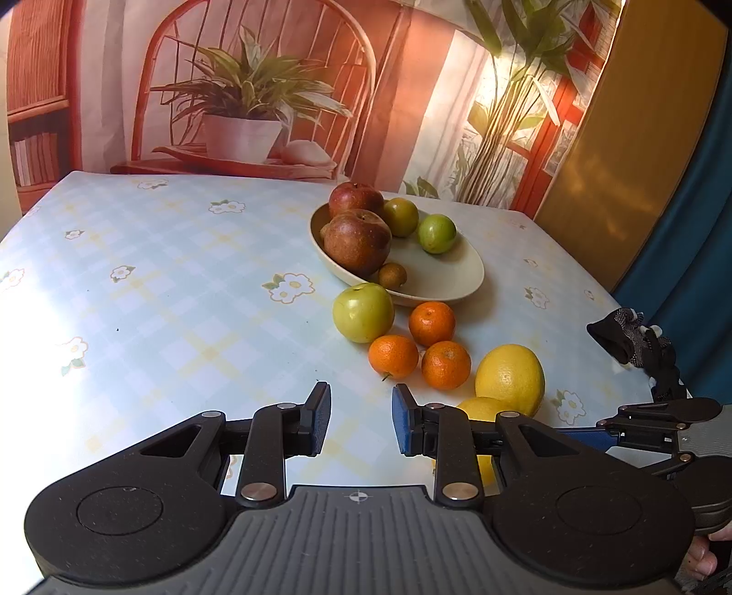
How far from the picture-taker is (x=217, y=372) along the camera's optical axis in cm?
22.1

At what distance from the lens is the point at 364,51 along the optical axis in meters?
0.458

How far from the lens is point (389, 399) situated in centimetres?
24.1

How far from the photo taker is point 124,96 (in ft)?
1.316

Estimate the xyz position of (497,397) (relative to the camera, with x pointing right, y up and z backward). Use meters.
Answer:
(0.098, -0.066, -0.222)

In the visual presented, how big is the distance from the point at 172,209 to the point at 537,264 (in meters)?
0.524

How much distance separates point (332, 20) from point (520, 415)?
58.8cm

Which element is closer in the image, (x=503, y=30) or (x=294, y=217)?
(x=294, y=217)

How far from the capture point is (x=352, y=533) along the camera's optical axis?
4.8cm

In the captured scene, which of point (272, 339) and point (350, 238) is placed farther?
point (350, 238)

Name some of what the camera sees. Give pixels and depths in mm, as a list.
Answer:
- beige plate (449, 279): 371 mm
- green apple (362, 312): 249 mm
- black glove (627, 338): 349 mm

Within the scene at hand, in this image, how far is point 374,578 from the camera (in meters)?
0.038

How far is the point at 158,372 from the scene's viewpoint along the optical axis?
0.205m

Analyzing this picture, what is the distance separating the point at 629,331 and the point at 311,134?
0.602 m

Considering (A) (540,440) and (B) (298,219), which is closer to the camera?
(A) (540,440)

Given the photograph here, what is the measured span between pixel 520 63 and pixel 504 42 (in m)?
0.059

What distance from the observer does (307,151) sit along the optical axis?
1.865ft

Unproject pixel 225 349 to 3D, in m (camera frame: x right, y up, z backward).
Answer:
(-0.098, -0.033, -0.237)
